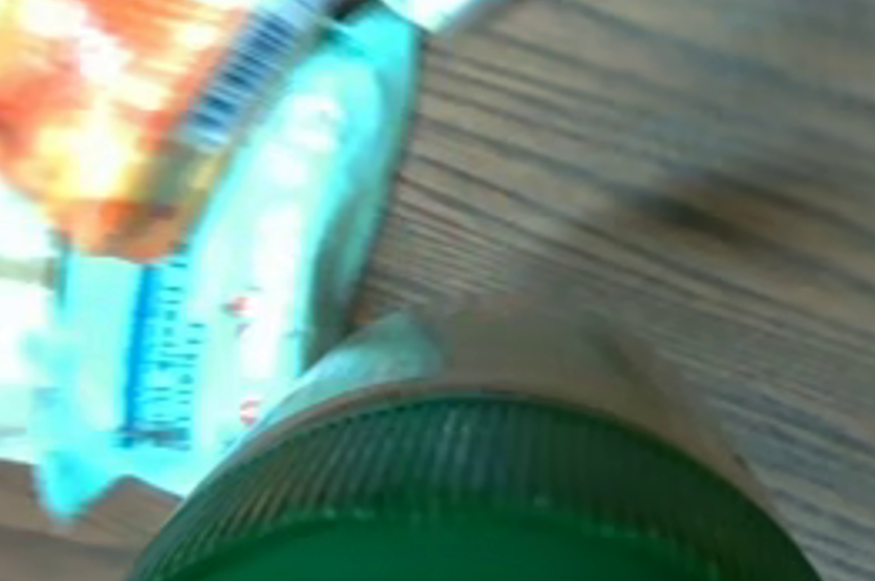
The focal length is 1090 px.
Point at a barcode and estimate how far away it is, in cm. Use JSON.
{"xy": [265, 45], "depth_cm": 20.0}
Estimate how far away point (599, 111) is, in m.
0.219
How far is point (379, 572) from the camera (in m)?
0.065
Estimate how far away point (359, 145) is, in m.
0.220
